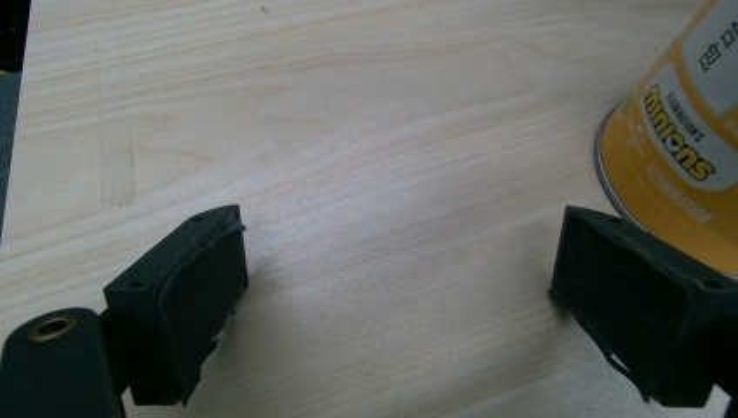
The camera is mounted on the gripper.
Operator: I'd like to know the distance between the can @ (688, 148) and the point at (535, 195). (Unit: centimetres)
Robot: 3.8 cm
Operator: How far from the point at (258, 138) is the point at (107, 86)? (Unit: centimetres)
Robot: 6.3 cm
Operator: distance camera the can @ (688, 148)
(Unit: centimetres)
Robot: 8.8 cm
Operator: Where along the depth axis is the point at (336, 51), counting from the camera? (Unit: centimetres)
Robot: 14.6 cm
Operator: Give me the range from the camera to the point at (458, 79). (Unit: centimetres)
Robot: 13.9 cm
